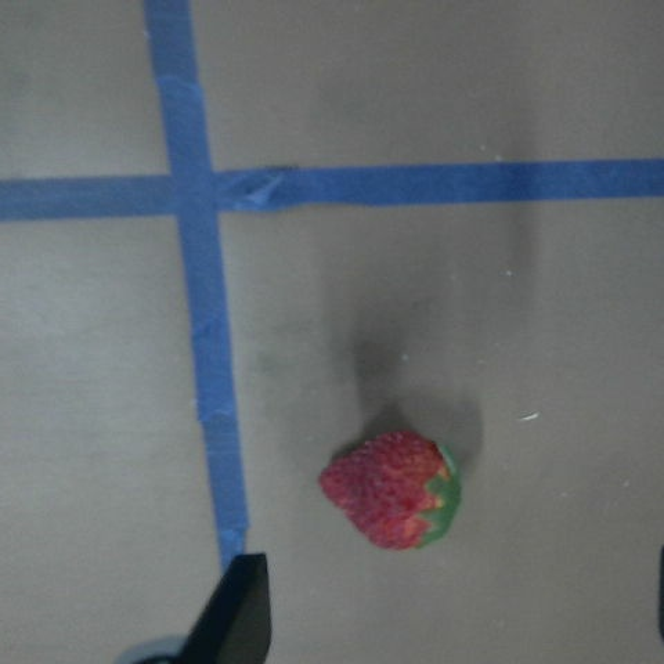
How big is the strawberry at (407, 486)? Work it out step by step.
Actual span ≈ 3.2 cm
Endpoints: (350, 519), (452, 461)
Apparent span = √((452 − 350)² + (519 − 461)²) = 117 px
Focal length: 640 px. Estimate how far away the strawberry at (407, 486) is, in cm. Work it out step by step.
Depth = focal length × actual span / apparent span = 640 × 3.2 / 117 = 17.5 cm
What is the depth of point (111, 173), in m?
0.153
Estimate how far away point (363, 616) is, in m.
0.213
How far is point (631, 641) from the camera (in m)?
0.230
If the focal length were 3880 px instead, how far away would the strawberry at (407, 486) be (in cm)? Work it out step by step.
Depth = focal length × actual span / apparent span = 3880 × 3.2 / 117 = 106.1 cm
